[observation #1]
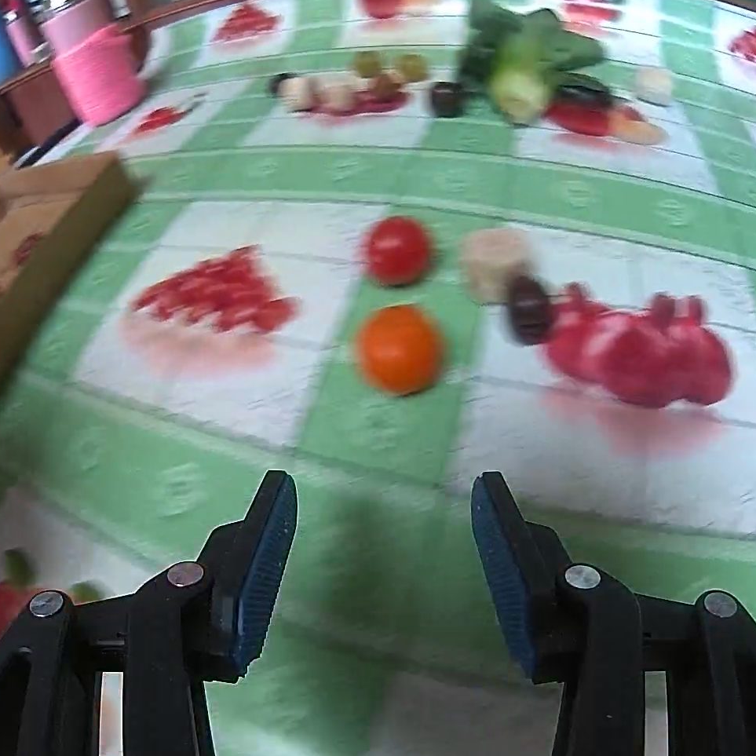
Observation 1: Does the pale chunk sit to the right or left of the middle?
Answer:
right
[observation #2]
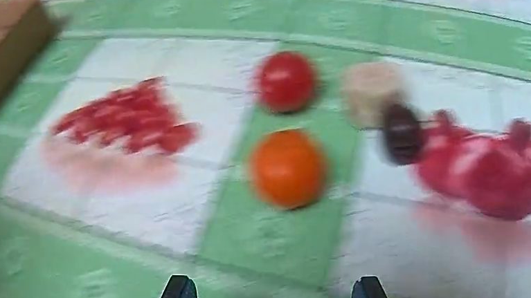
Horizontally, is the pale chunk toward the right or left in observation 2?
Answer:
right
